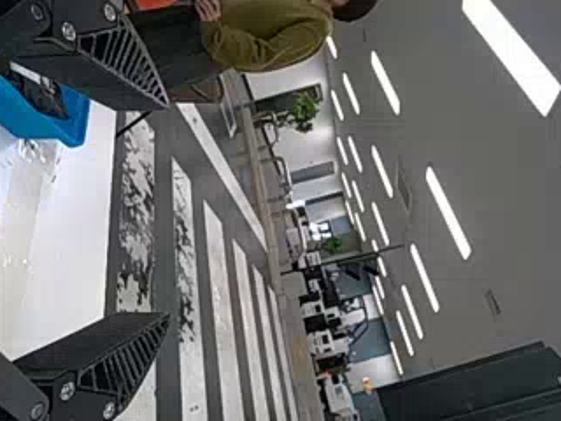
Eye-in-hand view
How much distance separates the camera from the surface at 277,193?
I'd estimate 8.36 meters.
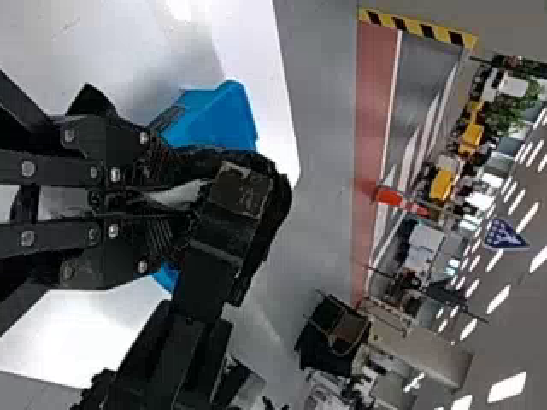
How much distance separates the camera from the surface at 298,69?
I'd estimate 2.20 meters.
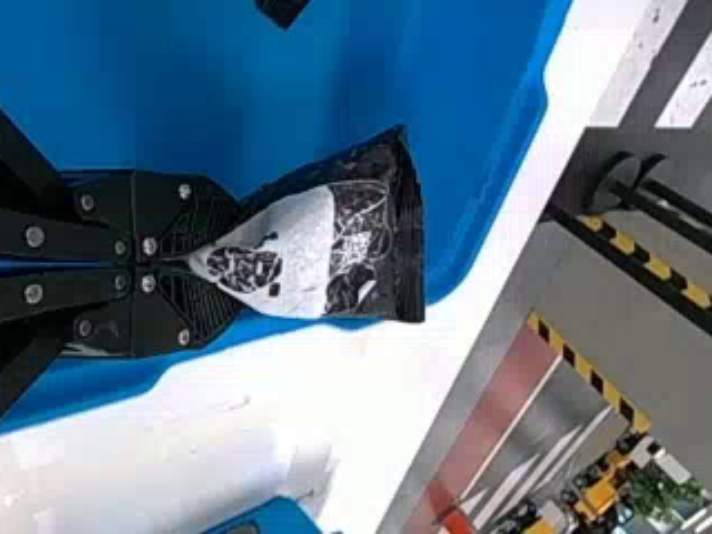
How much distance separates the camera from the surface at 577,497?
I'd estimate 9.06 meters.
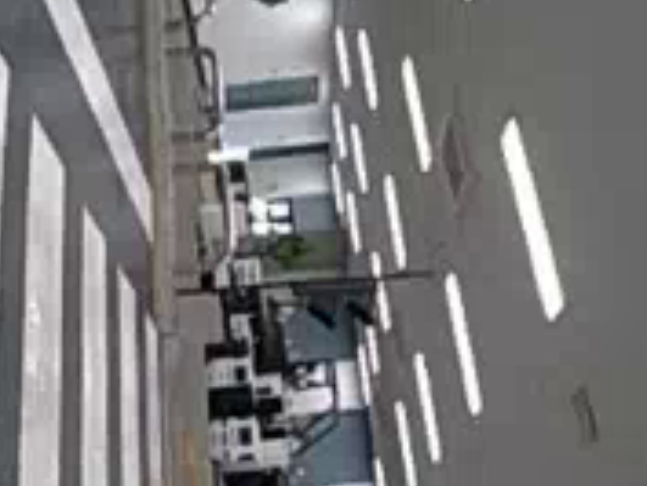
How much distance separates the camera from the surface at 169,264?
I'd estimate 7.14 meters.
